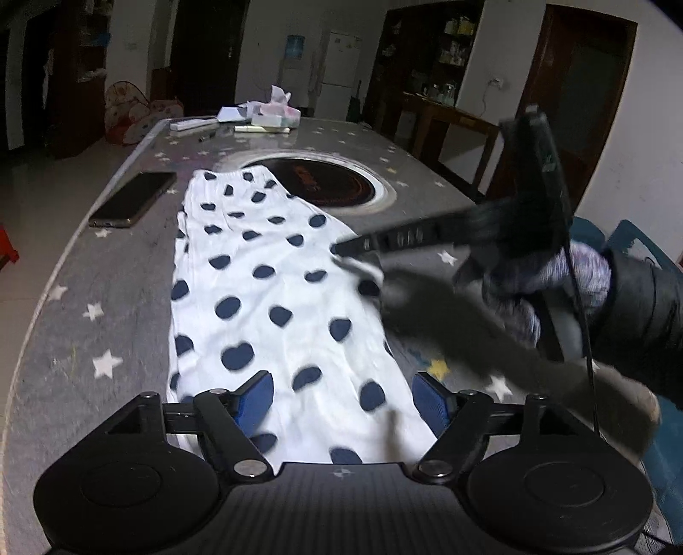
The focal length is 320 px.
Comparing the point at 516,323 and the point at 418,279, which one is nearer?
the point at 516,323

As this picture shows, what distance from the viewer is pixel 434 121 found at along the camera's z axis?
2.886 m

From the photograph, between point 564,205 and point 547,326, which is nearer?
point 564,205

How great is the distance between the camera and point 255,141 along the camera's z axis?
0.646 metres

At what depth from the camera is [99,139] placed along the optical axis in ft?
8.456

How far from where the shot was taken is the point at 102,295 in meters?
0.234

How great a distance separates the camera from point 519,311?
200 mm

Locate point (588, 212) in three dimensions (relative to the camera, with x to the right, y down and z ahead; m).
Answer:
(1.559, -0.557, 1.524)

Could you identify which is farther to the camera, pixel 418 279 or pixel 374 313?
pixel 418 279

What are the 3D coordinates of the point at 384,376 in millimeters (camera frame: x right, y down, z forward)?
(27, 50, 206)

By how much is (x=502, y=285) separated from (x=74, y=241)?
453 millimetres

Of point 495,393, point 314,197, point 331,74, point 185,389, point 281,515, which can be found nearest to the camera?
point 281,515

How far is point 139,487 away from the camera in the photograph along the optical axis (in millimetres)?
46

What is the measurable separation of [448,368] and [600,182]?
2.057 metres

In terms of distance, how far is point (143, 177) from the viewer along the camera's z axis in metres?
0.406

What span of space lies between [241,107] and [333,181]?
19.92 inches

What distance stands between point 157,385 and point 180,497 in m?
0.173

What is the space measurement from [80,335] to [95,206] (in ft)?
0.897

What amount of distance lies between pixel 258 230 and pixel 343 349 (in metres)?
0.184

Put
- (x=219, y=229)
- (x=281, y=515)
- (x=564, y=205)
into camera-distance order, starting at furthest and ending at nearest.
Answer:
(x=219, y=229) → (x=564, y=205) → (x=281, y=515)

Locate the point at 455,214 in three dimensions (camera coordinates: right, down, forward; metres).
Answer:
(0.068, -0.052, 0.180)

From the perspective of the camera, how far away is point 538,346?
21.0 cm

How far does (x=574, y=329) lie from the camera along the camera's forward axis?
189 millimetres
